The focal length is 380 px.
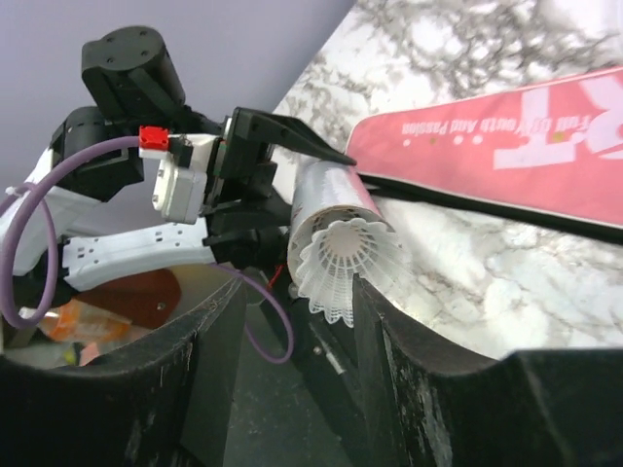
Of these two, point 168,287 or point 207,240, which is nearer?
point 207,240

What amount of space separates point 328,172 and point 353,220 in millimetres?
112

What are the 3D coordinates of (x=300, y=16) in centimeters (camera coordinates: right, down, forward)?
(-2.6, -41.1, 71.1)

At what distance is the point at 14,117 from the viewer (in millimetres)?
591

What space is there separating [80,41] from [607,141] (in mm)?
712

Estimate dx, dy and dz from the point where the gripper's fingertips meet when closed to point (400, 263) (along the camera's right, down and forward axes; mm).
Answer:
(57, -3, 76)

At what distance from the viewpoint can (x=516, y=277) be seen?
0.428 metres

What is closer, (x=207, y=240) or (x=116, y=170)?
(x=116, y=170)

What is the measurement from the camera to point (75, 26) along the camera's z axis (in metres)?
0.557

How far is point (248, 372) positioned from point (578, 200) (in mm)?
519

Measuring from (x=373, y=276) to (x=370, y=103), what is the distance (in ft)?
1.514

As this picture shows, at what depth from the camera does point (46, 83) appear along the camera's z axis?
1.912 ft

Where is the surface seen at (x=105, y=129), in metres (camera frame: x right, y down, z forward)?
(-0.190, -0.096, 0.346)

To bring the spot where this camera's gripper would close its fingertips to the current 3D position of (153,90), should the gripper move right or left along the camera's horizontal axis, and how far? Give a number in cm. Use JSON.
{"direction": "left", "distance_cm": 12.6}

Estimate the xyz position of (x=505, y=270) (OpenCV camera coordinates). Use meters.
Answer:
(0.221, 0.041, 0.437)

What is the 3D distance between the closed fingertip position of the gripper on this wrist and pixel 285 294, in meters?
0.477

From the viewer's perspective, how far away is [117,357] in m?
0.076

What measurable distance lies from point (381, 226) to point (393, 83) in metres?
0.462

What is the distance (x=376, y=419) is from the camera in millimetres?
92

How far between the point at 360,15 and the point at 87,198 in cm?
57.0

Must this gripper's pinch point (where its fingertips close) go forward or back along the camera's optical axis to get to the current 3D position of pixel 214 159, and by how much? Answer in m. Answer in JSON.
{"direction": "forward", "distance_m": 0.170}

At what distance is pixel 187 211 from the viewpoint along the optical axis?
282 millimetres

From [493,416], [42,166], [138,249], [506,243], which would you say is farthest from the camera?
[138,249]

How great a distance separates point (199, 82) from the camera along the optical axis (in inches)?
27.85

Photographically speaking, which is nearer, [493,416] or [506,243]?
[493,416]

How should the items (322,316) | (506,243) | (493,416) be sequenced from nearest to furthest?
(493,416)
(506,243)
(322,316)

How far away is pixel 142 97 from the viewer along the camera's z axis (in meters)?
0.314
